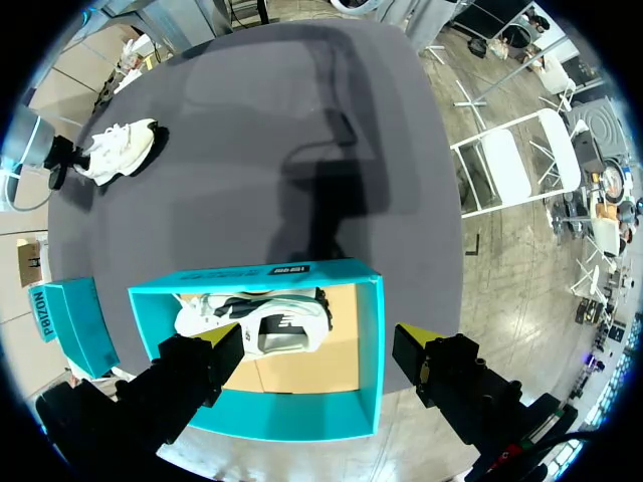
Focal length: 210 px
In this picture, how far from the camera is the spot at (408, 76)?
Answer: About 34.4 centimetres from the camera.
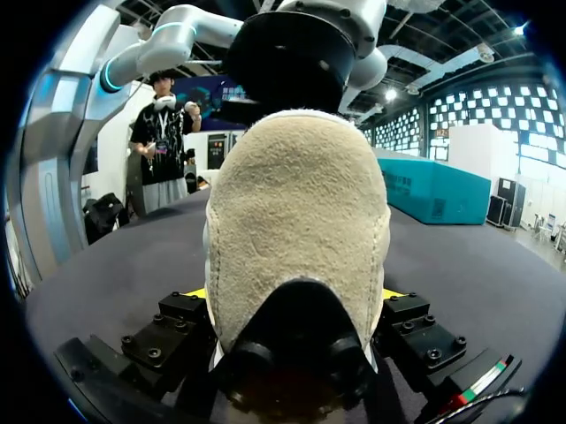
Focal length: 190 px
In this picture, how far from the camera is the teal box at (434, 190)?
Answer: About 32.2 centimetres from the camera.
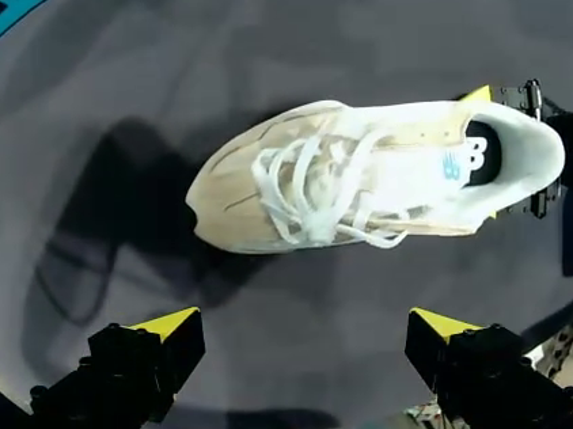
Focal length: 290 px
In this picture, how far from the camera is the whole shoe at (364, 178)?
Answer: About 15.1 centimetres from the camera.
